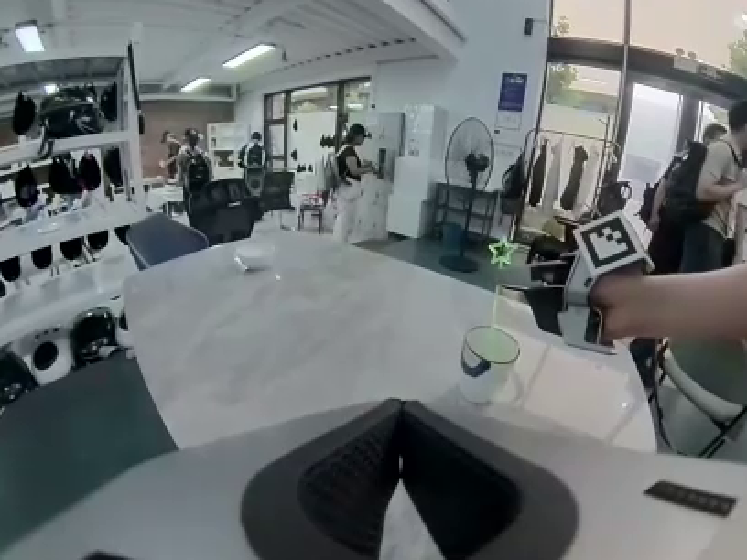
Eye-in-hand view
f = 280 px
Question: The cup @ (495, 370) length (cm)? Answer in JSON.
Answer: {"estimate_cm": 11.2}

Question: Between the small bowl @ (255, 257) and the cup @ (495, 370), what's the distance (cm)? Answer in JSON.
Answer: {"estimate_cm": 63.0}

